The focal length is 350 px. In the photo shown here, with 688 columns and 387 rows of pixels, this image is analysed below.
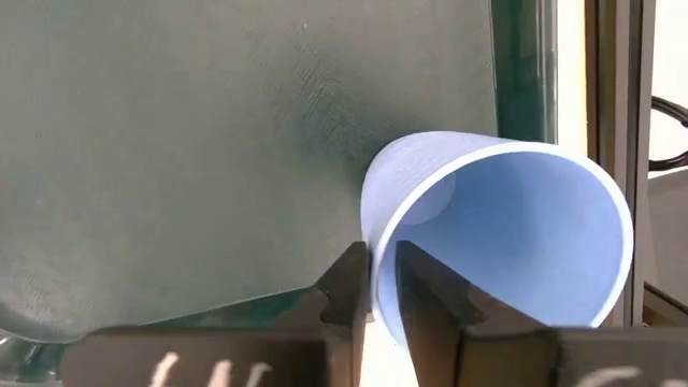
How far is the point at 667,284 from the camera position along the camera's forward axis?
7.94 inches

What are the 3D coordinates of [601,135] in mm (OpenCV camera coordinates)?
(129, -30, 174)

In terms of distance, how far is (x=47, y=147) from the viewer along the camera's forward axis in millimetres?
169

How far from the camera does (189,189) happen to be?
7.14 inches

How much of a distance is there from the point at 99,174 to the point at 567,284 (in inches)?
8.27

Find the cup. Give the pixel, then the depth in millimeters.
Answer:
(505, 231), 145 millimeters

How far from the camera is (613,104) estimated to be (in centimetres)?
16.6

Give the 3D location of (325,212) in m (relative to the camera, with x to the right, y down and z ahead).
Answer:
(-0.011, 0.009, 0.191)

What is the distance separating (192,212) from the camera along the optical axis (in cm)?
18.5

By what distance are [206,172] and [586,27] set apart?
0.640 feet

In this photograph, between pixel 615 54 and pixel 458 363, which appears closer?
pixel 458 363

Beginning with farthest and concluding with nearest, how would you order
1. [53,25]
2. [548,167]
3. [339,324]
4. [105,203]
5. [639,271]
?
[639,271] > [105,203] > [53,25] > [548,167] > [339,324]

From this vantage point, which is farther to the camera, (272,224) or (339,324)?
(272,224)

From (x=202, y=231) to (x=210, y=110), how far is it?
0.215ft

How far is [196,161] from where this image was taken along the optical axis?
0.177m

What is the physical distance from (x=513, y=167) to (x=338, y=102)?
86mm

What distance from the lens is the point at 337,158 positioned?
182mm

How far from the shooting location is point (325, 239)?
0.643 ft
